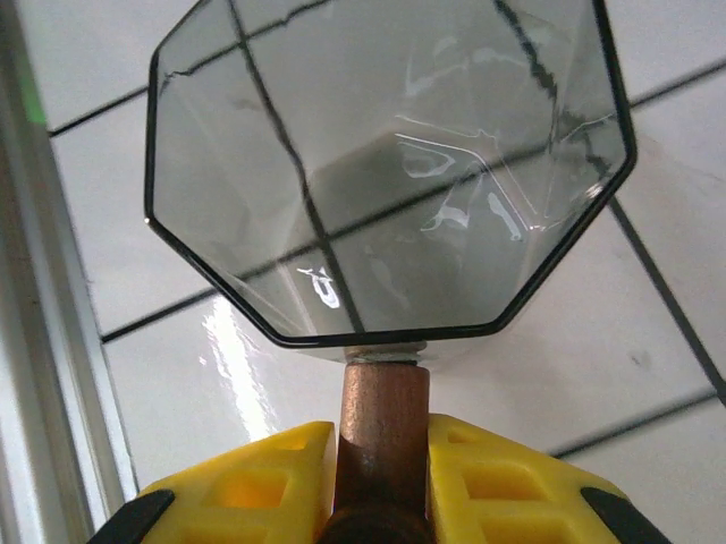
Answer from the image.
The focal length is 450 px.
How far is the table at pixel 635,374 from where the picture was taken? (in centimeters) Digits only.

14.5

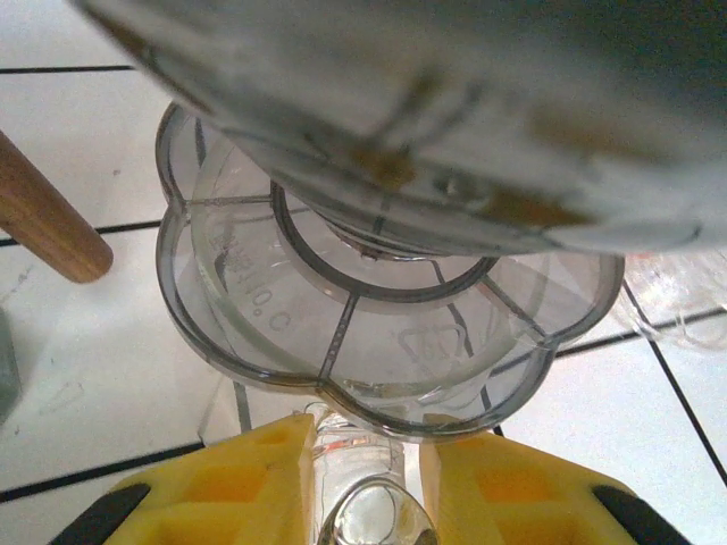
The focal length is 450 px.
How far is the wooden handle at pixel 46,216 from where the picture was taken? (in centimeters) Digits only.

13.7

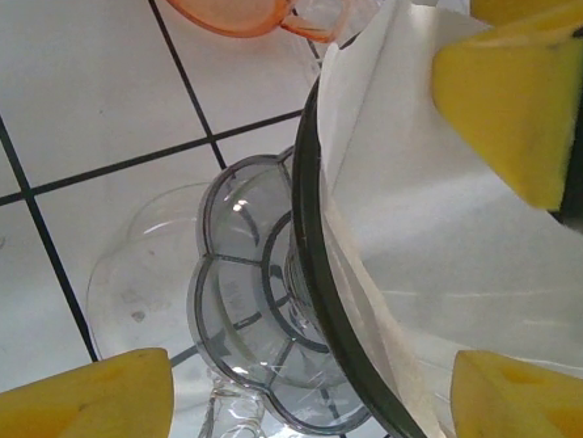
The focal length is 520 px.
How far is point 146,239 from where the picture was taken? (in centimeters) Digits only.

26.4

